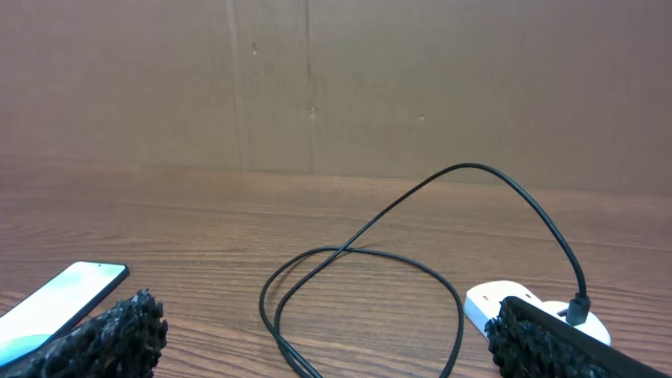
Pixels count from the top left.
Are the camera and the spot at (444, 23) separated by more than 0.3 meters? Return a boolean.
True
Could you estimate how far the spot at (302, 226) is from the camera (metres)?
Roughly 0.49 meters
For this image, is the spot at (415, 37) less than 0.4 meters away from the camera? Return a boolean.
False
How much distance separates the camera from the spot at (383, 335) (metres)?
Roughly 0.31 meters
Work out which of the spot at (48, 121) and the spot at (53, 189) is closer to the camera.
The spot at (53, 189)
